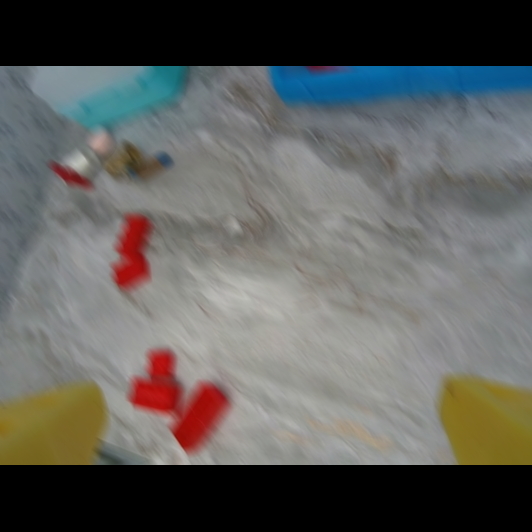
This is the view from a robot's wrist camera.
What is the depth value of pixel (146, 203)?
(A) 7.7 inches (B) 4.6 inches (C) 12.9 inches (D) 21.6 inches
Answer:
(D) 21.6 inches
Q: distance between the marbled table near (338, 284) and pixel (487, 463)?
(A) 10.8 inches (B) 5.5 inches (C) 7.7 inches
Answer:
(A) 10.8 inches
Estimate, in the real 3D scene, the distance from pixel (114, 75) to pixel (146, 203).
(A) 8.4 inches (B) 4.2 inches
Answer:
(A) 8.4 inches
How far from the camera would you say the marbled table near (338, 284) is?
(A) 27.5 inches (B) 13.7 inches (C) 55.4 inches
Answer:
(B) 13.7 inches
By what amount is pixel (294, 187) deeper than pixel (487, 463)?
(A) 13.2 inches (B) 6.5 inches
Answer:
(A) 13.2 inches
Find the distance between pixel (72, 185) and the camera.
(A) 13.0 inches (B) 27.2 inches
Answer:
(B) 27.2 inches
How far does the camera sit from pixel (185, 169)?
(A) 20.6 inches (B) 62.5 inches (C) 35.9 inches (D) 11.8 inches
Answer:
(A) 20.6 inches
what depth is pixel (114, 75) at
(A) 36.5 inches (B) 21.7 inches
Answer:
(B) 21.7 inches
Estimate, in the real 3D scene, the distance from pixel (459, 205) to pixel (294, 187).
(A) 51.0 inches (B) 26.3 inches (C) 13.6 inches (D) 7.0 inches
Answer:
(D) 7.0 inches
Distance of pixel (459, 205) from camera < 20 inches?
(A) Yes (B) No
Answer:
(A) Yes
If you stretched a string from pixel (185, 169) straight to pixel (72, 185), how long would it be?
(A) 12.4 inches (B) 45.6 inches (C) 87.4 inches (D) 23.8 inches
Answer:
(A) 12.4 inches
